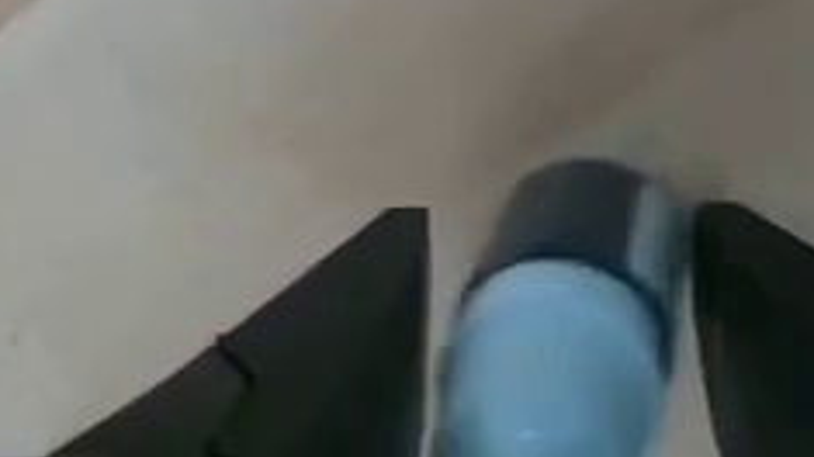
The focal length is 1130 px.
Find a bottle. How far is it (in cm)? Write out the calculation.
Pixel: (555, 365)
Edge pixels: (445, 359), (664, 397)
Span in the image = sqrt((664 - 445)^2 + (397 - 359)^2) = 222 px
Actual span: about 1.7 cm
Distance = focal length * actual span / span in the image = 1130 * 1.7 / 222 = 8.7 cm
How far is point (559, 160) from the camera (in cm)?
11.4
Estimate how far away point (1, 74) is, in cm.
12.9
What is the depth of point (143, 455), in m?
0.06
